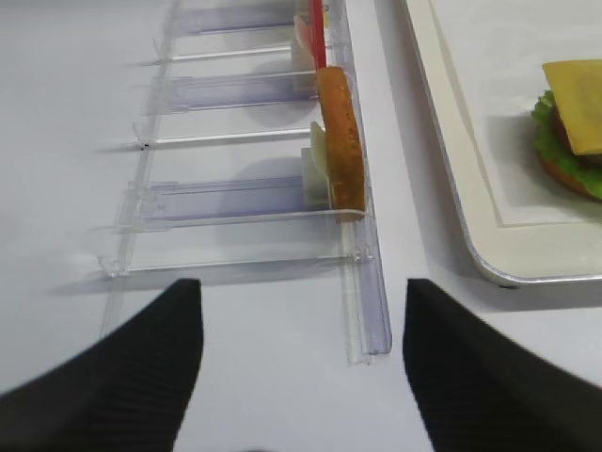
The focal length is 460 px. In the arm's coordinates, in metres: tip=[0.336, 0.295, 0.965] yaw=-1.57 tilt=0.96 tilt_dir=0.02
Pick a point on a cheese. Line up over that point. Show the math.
Cheese: at (576, 80)
Spot straight below the gripper: (312, 427)
Gap right in the picture ~ 0.214 m
Gap up in the picture ~ 0.238 m
Picture right, in the arm's axes = (cos(yaw), sin(yaw)) = (cos(-1.57), sin(-1.57)) = (0.001, -1.000)
Picture up, in the arm's axes = (-sin(yaw), cos(yaw)) = (1.000, 0.001)
Move = gap right * picture right + gap up * picture up = 0.214 * (0.001, -1.000) + 0.238 * (1.000, 0.001) = (0.238, -0.214) m
Goal = tip + move = (0.336, 0.295) + (0.238, -0.214) = (0.574, 0.081) m
Length of the move = sqrt(0.238**2 + (-0.214)**2) = 0.320 m
Already lined up (within 0.02 m)? 0.320 >= 0.02, so no
